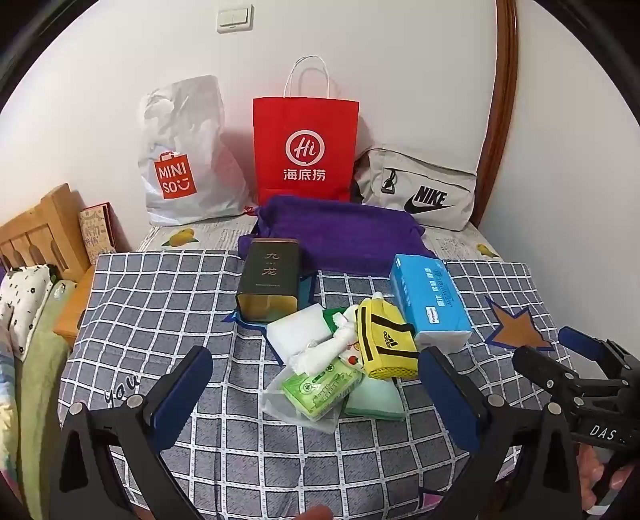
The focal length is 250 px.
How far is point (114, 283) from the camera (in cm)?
35.4
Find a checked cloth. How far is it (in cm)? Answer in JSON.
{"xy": [160, 320], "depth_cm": 31.6}
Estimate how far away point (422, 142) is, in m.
0.606
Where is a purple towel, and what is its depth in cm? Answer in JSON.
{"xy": [336, 234], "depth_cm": 50.5}
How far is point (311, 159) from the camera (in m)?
0.509
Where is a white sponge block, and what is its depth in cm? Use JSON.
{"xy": [300, 332], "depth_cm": 29.0}
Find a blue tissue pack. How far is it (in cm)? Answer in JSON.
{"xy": [430, 298], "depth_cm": 31.1}
